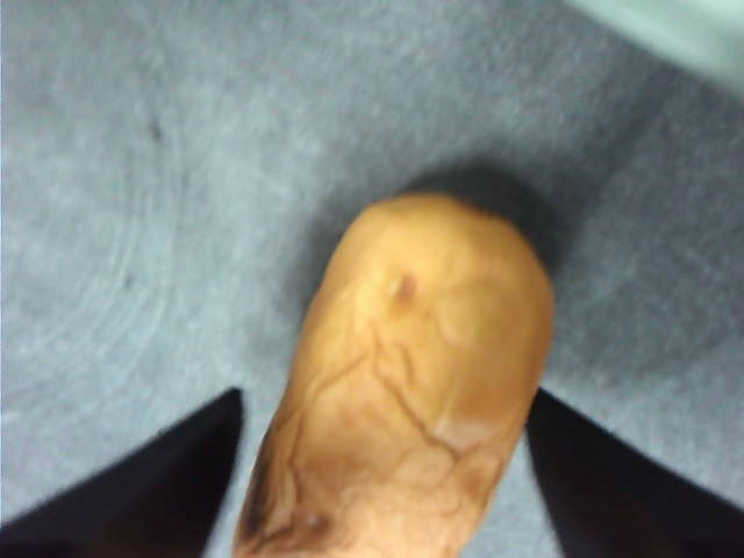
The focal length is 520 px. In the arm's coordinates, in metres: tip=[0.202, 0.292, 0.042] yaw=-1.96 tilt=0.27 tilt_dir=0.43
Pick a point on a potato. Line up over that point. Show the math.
Potato: pixel (407, 407)
Going straight down, the gripper lands at: (385, 403)
Offset right in the image: about 0.008 m
Offset up in the image: about 0.011 m
Image right, in the arm's axes = (cos(yaw), sin(yaw)) = (cos(-1.96), sin(-1.96)) = (-0.379, -0.925)
Image up, in the arm's axes = (-sin(yaw), cos(yaw)) = (0.925, -0.379)
Move = offset right * image right + offset up * image up = 0.008 * (-0.379, -0.925) + 0.011 * (0.925, -0.379) = (0.007, -0.012) m
Goal = tip + move = (0.202, 0.292) + (0.007, -0.012) = (0.209, 0.280) m
Distance to move = sqrt(0.007^2 + (-0.012)^2) = 0.014 m
Already lined up (within 0.02 m)? 0.014 < 0.02, so yes
